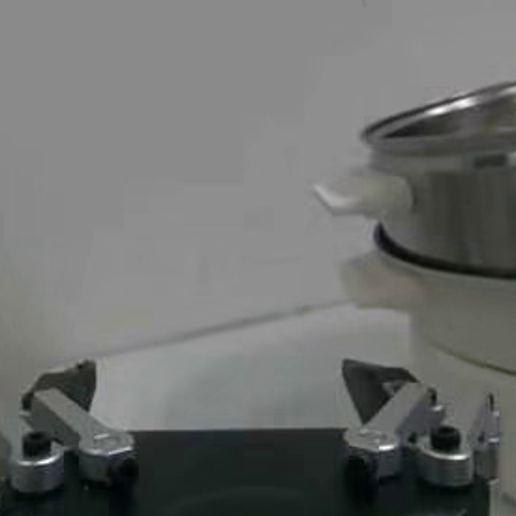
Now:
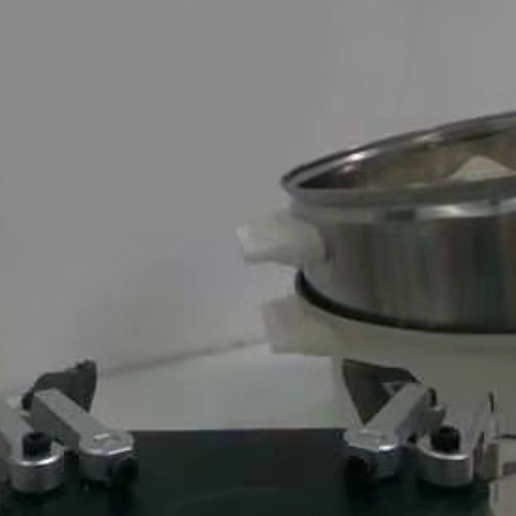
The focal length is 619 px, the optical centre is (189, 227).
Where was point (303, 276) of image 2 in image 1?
[383, 232]
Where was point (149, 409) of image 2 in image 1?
[216, 371]
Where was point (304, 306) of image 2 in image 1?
[387, 262]
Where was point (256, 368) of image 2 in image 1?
[322, 332]
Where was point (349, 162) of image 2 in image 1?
[432, 116]
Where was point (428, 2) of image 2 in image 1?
out of view
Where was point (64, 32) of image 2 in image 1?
out of view
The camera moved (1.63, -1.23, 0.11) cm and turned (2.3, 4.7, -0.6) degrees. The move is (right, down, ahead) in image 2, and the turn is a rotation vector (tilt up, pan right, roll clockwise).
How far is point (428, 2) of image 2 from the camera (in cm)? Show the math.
Match in image 1: out of view, so can't triangulate
Estimated depth ≈ 67.1 cm
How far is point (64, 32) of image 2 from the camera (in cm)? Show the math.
Match in image 1: out of view, so can't triangulate
Estimated depth ≈ 67.8 cm
